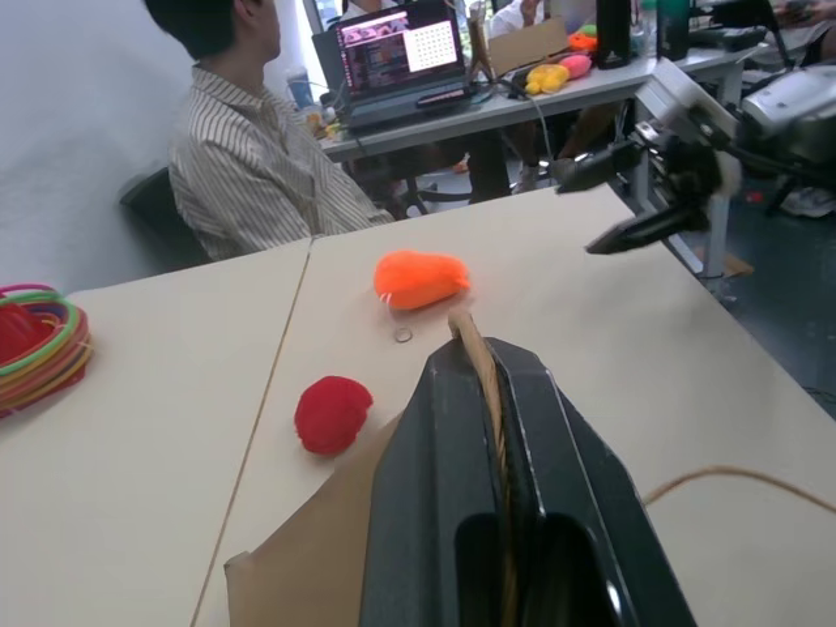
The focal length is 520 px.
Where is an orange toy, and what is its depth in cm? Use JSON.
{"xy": [413, 280], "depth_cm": 51.8}
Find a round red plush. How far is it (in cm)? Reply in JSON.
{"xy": [332, 408], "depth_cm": 39.1}
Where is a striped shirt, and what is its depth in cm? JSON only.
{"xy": [256, 186], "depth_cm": 87.8}
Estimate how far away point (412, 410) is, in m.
0.07
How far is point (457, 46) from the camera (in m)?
1.21
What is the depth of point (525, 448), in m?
0.06
